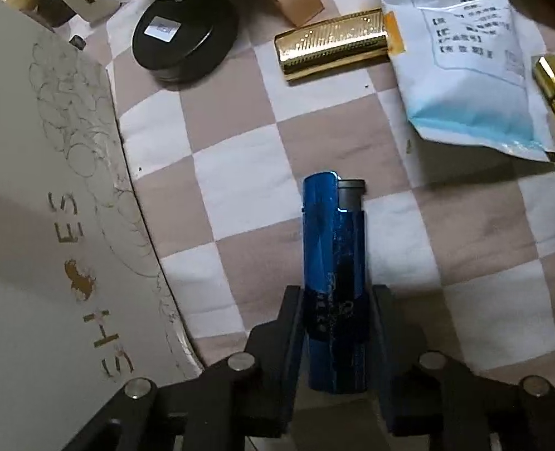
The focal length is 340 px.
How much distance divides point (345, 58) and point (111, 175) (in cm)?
10.5

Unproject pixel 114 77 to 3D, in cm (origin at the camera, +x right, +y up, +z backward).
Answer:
(-9.1, 7.7, -15.9)

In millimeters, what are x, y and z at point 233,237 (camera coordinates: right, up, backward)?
(-18, -5, -137)

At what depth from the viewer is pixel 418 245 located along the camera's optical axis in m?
0.114

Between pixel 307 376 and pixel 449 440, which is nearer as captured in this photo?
pixel 449 440

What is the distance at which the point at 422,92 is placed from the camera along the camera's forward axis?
0.290 ft

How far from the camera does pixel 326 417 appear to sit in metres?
0.127

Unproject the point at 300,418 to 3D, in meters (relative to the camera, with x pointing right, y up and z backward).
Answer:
(0.007, -0.082, -0.131)

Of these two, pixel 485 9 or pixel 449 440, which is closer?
pixel 449 440

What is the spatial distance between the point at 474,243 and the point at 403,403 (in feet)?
0.223

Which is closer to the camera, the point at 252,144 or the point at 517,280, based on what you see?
the point at 517,280

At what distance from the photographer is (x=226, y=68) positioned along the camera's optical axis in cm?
13.7

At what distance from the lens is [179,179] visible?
0.475 ft

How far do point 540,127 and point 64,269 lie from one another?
16.7cm

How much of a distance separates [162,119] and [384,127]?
0.098m

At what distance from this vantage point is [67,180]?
10.4 centimetres

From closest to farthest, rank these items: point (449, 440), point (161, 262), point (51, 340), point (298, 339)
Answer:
point (449, 440) → point (51, 340) → point (298, 339) → point (161, 262)

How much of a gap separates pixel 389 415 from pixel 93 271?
9.7 cm

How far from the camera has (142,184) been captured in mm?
151

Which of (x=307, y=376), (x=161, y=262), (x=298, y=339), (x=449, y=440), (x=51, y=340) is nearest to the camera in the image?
(x=449, y=440)

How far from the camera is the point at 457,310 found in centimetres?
11.0

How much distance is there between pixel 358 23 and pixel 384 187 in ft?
0.207

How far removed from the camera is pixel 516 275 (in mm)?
102
